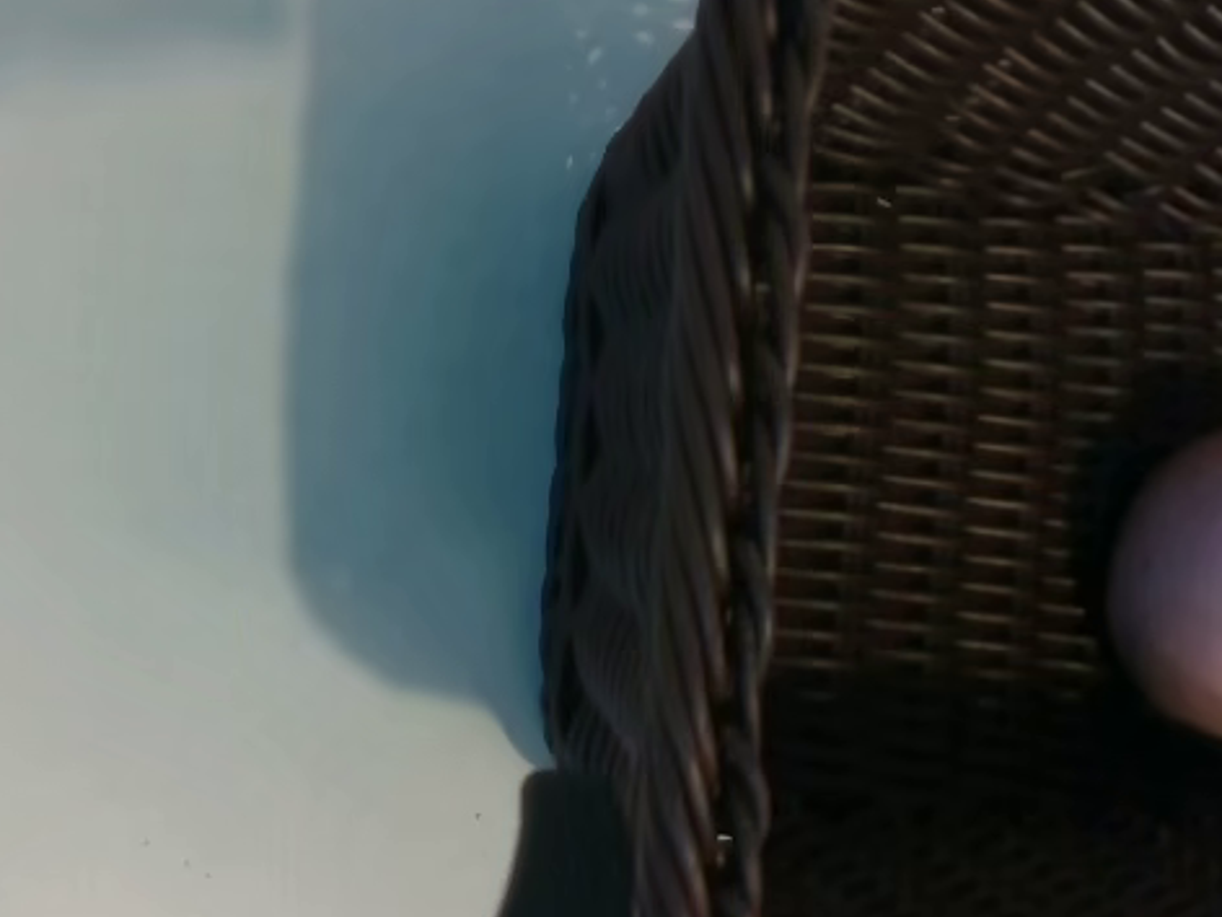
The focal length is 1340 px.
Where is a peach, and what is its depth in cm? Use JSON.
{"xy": [1181, 586], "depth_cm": 29.3}
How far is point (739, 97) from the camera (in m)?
0.184
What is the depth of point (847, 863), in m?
0.272
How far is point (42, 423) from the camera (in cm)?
24.7
